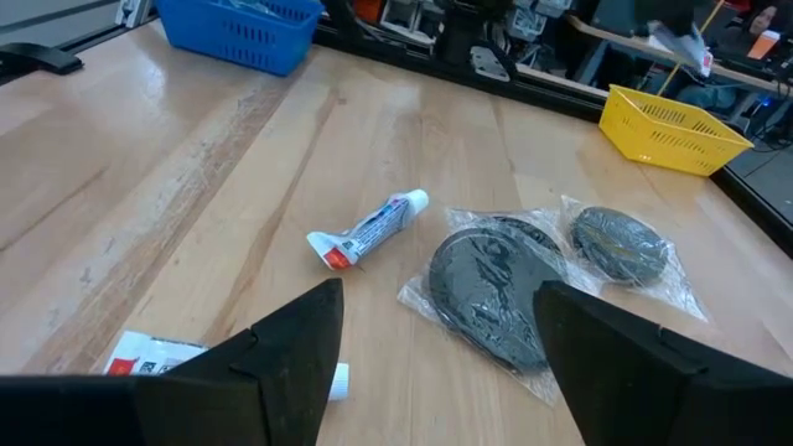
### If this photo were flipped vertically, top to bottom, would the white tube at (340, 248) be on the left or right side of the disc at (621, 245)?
left

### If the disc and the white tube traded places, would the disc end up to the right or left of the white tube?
left

